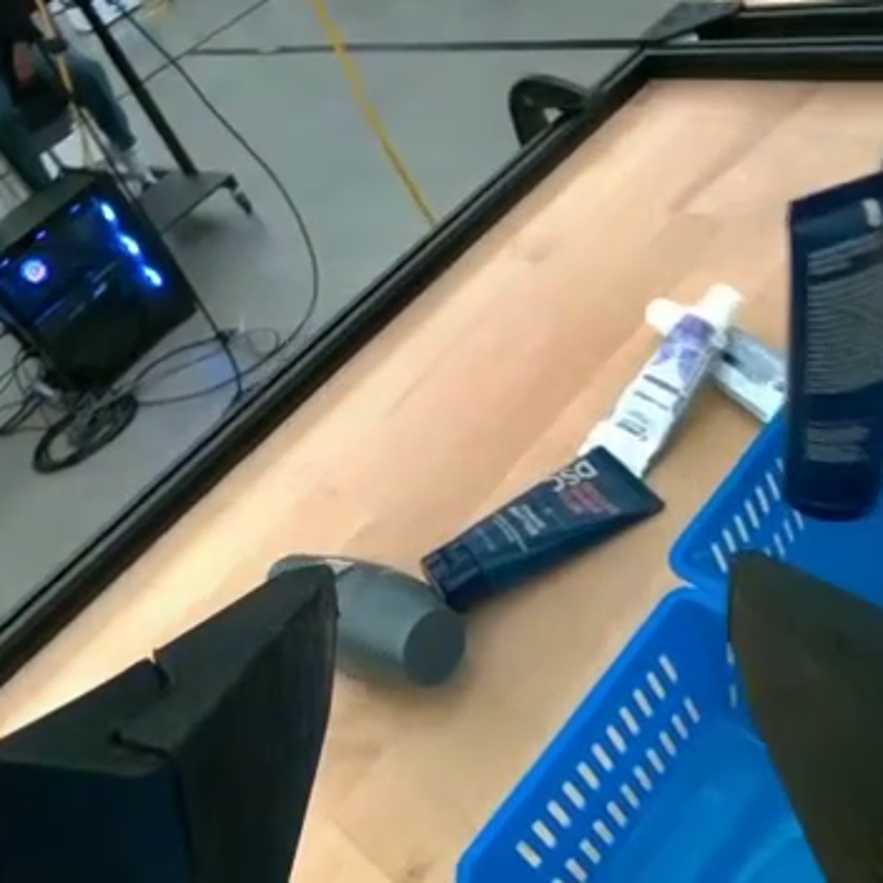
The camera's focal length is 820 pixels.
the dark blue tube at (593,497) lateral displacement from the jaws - 5.0 centimeters to the right.
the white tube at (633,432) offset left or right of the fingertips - 7.1 centimeters to the right.
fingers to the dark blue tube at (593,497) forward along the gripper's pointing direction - 22.6 centimeters.
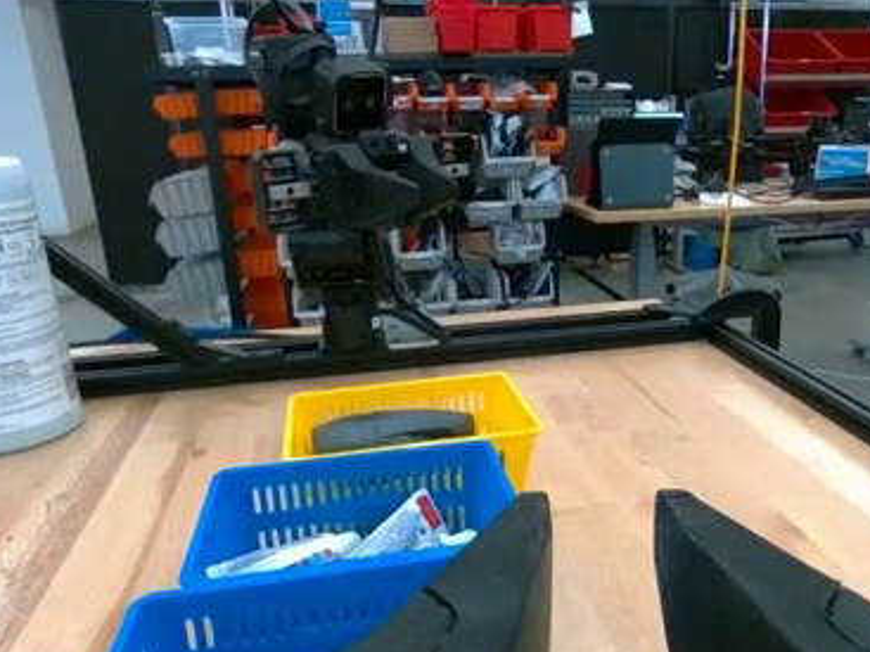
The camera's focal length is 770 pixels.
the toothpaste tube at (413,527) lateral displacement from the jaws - 7.1 centimeters to the left.
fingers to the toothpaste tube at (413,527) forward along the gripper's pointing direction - 26.8 centimeters.
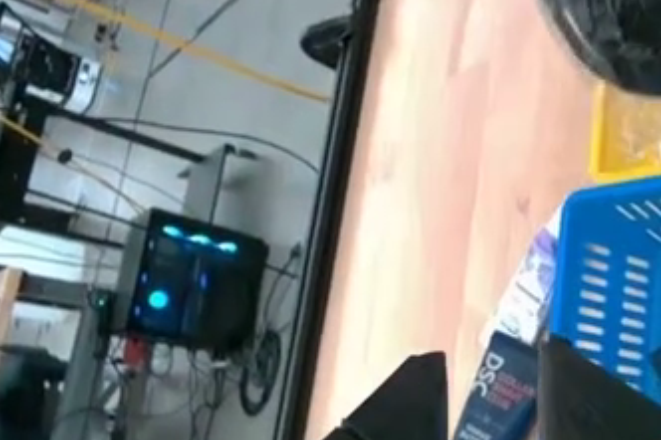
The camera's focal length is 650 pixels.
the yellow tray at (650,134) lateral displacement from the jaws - 8.9 centimeters to the right.
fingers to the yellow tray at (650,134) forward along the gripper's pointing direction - 19.3 centimeters.
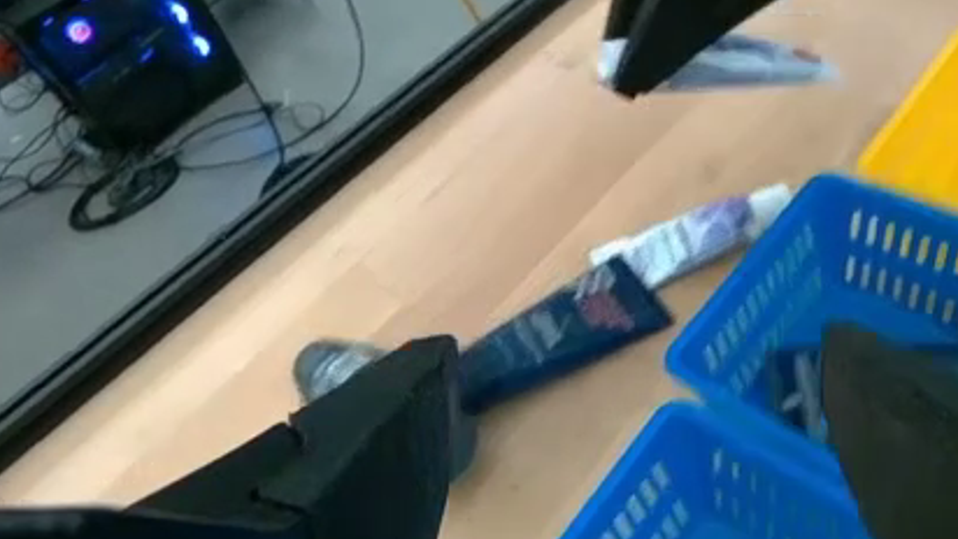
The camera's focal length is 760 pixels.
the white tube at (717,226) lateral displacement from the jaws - 6.1 centimeters to the right.
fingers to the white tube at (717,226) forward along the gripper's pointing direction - 23.9 centimeters.
